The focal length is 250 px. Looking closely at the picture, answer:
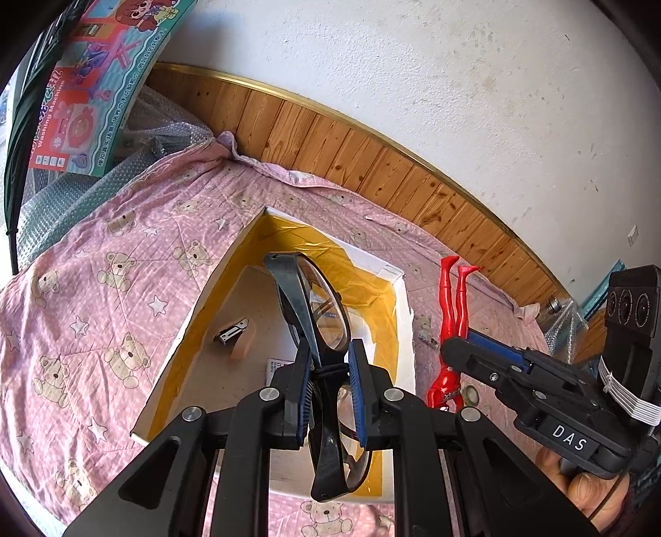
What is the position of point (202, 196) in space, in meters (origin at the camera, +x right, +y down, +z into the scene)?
(-0.248, -0.162, 0.428)

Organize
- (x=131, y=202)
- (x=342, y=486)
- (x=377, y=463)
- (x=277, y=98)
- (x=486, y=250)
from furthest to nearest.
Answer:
(x=486, y=250), (x=277, y=98), (x=131, y=202), (x=377, y=463), (x=342, y=486)

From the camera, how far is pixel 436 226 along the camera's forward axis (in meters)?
0.673

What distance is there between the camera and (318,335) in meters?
0.116

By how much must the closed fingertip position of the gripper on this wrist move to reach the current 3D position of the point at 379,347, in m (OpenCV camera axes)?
(0.068, 0.057, 0.206)

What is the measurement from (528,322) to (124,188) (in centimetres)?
129.8

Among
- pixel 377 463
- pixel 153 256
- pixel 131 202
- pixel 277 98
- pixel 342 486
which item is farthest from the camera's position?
pixel 277 98

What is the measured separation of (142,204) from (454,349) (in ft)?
1.648

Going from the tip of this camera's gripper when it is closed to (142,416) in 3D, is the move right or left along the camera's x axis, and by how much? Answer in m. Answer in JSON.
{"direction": "left", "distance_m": 0.124}

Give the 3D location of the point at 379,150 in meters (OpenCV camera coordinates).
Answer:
(0.121, -0.318, 0.558)

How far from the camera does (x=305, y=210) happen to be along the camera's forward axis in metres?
0.547

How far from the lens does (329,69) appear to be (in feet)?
1.431

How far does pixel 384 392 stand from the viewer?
79 mm

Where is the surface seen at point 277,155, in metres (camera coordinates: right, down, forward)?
(-0.136, -0.321, 0.592)

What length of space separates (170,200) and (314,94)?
401mm

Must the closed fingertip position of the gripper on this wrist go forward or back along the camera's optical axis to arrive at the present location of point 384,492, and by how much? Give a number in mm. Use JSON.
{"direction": "forward", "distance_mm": 45}

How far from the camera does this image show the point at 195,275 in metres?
0.334

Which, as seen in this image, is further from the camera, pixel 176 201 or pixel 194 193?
pixel 194 193

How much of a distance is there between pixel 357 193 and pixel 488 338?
22.28 inches

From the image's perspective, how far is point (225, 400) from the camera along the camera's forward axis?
0.246 metres

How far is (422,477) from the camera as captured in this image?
1.74 inches

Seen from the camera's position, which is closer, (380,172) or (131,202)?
(131,202)

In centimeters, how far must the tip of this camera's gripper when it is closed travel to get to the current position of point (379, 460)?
17.8

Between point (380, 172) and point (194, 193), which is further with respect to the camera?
point (380, 172)

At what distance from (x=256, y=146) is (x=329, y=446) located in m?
0.668

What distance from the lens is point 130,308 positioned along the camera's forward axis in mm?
250

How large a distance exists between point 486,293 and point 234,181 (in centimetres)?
84.4
